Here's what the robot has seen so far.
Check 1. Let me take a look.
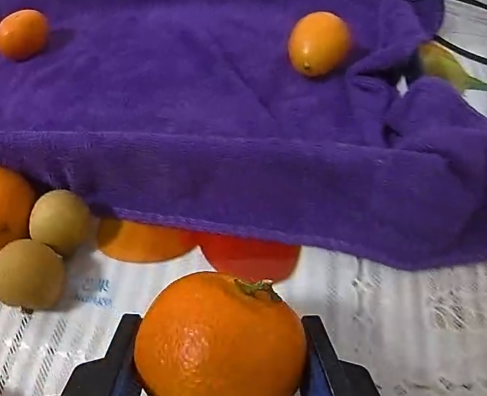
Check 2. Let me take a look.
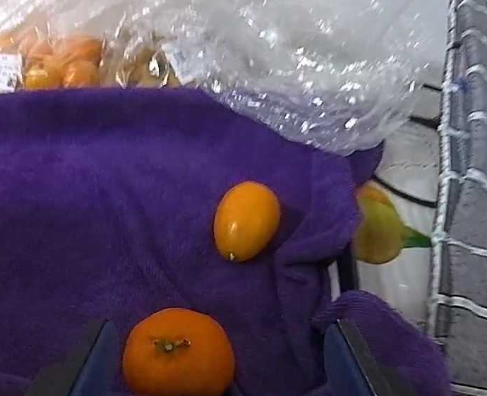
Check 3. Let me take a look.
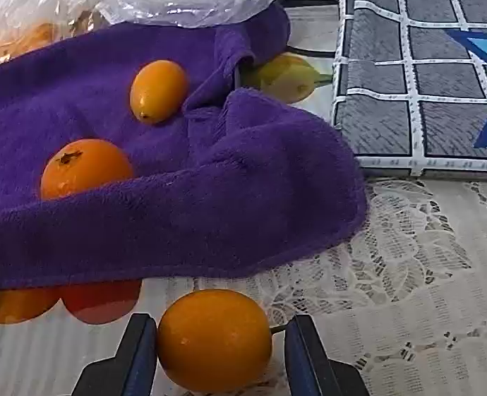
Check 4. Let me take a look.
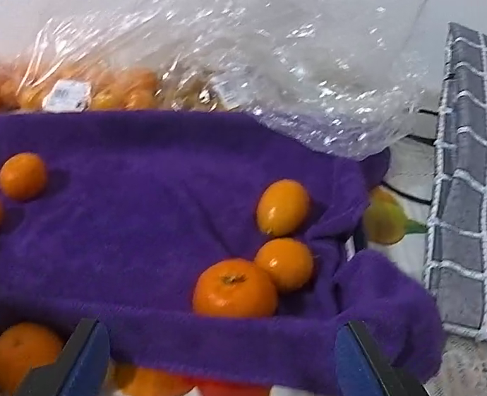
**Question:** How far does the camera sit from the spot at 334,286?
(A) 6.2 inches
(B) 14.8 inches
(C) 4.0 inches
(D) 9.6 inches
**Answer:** (D)

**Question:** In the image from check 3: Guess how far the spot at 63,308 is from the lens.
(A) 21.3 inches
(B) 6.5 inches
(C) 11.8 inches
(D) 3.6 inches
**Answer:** (B)

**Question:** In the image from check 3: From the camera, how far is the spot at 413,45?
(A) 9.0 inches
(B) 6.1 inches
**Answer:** (A)

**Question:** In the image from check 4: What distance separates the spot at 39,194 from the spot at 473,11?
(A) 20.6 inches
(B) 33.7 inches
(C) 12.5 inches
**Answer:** (A)

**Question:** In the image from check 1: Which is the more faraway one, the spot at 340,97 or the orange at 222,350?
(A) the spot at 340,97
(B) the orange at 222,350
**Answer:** (A)

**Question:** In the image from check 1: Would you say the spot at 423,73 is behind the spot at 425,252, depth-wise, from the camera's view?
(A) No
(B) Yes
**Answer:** (B)

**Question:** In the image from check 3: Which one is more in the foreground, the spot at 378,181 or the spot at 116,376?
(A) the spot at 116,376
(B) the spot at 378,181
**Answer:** (A)

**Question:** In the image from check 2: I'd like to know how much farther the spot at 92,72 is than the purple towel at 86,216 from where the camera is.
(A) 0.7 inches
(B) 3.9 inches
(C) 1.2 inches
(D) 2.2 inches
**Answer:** (B)

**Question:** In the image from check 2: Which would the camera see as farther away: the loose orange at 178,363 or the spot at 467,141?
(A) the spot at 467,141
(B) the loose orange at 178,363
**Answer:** (A)

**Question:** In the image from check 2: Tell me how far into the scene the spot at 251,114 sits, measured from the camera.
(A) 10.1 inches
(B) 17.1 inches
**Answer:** (A)

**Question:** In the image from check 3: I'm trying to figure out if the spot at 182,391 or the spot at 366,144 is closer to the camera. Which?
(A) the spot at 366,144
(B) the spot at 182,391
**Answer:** (B)

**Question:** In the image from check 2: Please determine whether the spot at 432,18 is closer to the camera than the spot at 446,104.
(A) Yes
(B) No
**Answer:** (B)

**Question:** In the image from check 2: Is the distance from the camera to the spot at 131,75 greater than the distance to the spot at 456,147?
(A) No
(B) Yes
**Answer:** (B)

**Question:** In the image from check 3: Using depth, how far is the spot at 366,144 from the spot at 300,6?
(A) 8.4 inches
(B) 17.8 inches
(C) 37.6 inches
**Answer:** (A)

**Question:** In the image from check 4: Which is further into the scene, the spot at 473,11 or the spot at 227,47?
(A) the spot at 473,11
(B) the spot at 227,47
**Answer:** (A)

